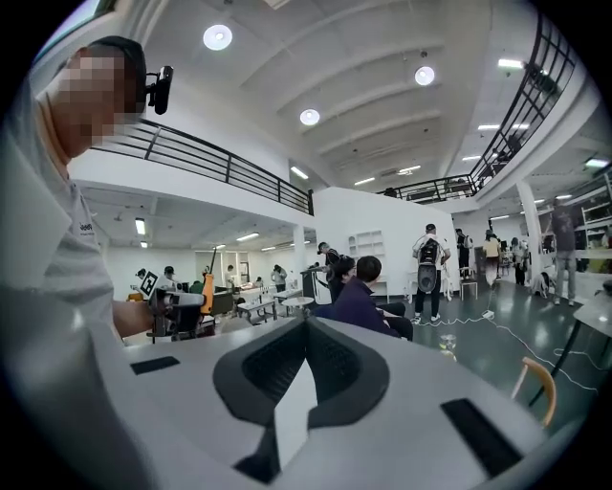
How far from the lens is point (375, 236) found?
3.626 m

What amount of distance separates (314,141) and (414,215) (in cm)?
489.7

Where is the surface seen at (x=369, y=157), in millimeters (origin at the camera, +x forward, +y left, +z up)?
(6088, -3003, 4344)

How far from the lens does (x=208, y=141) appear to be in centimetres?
229.1

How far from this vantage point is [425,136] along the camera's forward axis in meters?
4.338

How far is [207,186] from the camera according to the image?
2.067m

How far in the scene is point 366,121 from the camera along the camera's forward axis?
4.233m

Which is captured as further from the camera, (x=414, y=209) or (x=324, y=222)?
(x=324, y=222)

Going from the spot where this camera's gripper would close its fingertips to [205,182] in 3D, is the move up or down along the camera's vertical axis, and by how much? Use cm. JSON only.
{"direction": "up", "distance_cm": 114.5}

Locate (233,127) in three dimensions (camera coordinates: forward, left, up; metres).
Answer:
(2.764, 1.854, 2.961)

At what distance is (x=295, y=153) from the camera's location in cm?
452.4

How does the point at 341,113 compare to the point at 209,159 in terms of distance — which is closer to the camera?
the point at 209,159

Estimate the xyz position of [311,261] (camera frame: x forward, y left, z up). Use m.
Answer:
(6.777, -0.150, -0.734)

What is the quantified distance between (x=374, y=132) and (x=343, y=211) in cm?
379.5

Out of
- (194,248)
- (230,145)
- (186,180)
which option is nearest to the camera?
(186,180)

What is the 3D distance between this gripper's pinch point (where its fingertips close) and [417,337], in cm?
241.5

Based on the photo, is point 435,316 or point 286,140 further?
point 286,140

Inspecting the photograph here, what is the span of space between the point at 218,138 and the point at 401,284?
18.394ft

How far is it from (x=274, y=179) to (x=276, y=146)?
48.01 inches

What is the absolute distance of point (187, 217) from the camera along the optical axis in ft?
9.510

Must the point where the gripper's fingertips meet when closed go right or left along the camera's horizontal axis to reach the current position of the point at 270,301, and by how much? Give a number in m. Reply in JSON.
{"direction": "left", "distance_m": 0.774}

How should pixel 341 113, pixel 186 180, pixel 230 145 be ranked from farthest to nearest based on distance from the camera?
pixel 341 113 → pixel 230 145 → pixel 186 180

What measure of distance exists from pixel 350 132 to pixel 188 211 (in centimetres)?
624.0

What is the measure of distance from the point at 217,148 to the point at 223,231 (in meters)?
2.586

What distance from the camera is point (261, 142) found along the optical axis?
347.7cm

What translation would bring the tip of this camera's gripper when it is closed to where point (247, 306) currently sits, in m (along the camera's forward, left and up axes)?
(2.388, 1.145, -1.091)

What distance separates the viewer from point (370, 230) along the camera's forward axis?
3734mm
